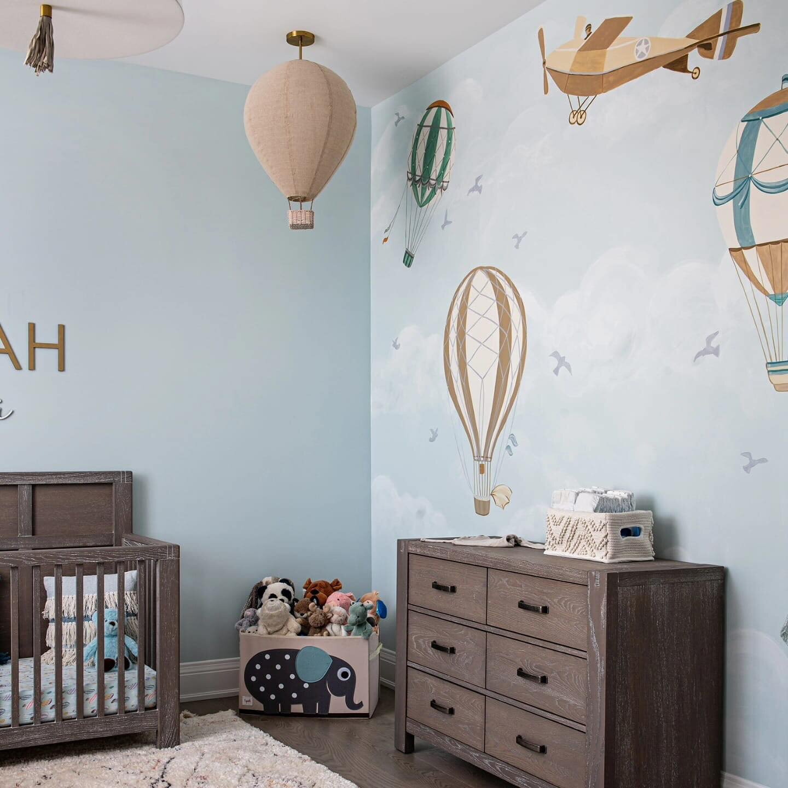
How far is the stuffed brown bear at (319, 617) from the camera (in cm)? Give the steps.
Edges: (313, 602), (313, 636)
True span ≈ 12.2 cm
Span in the image = 636 - 602 = 34 px
Focal length ≈ 850 px
Distance = focal length × true span / span in the image = 850 × 12.2 / 34 = 305.0 cm
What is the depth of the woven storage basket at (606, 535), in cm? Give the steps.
Edges: (545, 535), (653, 537)
True span ≈ 28.4 cm
Span in the image = √((653 - 545)² + (537 - 535)²) = 108 px
Distance = focal length × true span / span in the image = 850 × 28.4 / 108 = 223.5 cm
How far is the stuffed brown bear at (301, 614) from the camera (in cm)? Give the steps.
Edges: (303, 598), (301, 634)
True span ≈ 13.7 cm
Span in the image = √((303 - 301)² + (634 - 598)²) = 36 px
Distance = focal length × true span / span in the image = 850 × 13.7 / 36 = 323.5 cm
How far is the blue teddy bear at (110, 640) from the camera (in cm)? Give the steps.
Edges: (109, 608), (109, 671)
True span ≈ 20.2 cm
Span in the image = 671 - 608 = 63 px
Distance = focal length × true span / span in the image = 850 × 20.2 / 63 = 272.5 cm
